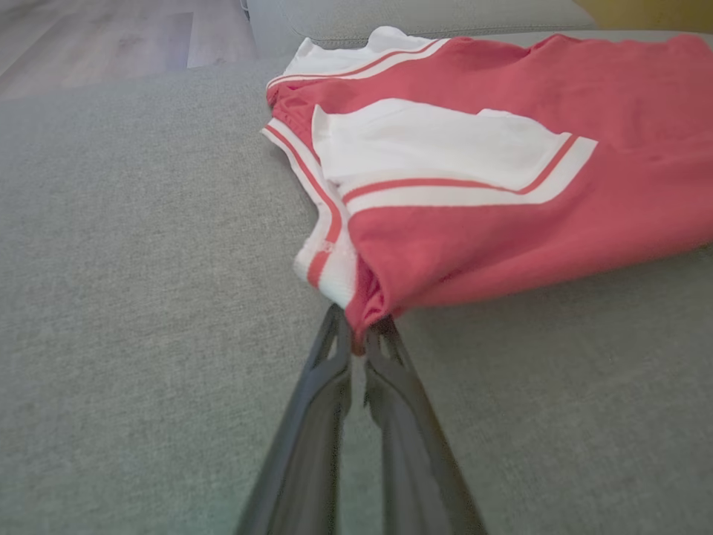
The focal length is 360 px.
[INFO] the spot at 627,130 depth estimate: 21cm
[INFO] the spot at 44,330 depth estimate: 14cm
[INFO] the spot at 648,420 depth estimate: 12cm
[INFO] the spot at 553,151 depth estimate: 18cm
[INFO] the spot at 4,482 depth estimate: 11cm
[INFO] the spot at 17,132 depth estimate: 25cm
